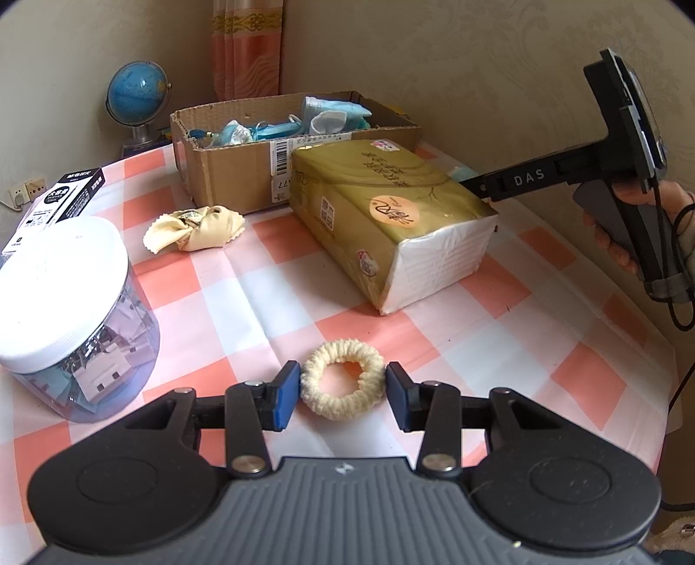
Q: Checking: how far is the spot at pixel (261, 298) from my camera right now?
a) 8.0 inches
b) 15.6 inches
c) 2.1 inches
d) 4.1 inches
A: a
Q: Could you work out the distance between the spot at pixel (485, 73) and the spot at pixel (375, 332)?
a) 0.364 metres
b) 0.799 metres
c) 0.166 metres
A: a
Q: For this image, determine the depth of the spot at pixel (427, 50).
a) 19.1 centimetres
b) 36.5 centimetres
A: b
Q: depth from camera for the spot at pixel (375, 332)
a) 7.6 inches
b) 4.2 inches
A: a
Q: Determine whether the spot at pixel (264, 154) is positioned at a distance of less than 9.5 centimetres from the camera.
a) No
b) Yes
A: a
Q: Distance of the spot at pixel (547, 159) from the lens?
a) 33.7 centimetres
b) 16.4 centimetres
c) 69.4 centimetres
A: b
